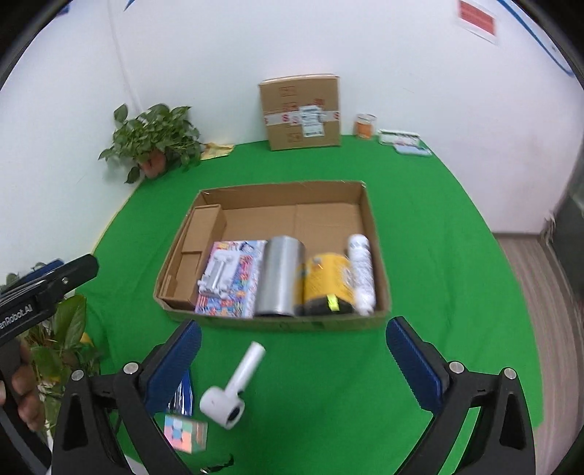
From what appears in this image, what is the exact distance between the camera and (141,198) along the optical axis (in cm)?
81.3

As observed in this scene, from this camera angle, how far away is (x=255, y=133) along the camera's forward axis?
945mm

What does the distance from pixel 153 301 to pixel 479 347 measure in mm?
764

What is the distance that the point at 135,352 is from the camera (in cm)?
39.6

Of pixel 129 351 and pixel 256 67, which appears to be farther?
pixel 256 67

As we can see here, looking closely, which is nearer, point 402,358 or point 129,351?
point 402,358

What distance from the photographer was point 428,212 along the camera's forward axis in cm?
58.6

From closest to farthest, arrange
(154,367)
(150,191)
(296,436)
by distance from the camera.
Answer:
(154,367) < (296,436) < (150,191)

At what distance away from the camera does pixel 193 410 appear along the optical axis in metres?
0.321

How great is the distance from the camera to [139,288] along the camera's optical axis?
1.677ft

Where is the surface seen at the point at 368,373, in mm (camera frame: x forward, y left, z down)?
(353, -131, 215)

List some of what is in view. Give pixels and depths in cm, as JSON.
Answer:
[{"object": "colour cube", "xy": [186, 433], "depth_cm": 28.6}, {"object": "sealed carton", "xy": [301, 111], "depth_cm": 75.6}, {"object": "silver cylinder", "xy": [281, 280], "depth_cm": 39.8}, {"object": "shallow cardboard box", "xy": [376, 256], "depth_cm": 44.3}, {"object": "potted plant", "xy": [155, 139], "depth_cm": 75.5}, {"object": "white bottle", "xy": [361, 274], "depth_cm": 42.4}]

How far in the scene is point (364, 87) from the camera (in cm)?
73.1

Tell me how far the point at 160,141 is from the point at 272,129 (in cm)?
51.1

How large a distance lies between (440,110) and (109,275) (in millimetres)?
1506

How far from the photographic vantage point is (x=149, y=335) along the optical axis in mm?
425

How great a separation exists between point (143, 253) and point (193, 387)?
454 mm

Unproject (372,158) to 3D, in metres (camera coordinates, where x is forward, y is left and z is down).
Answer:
(0.799, -0.301, -0.378)
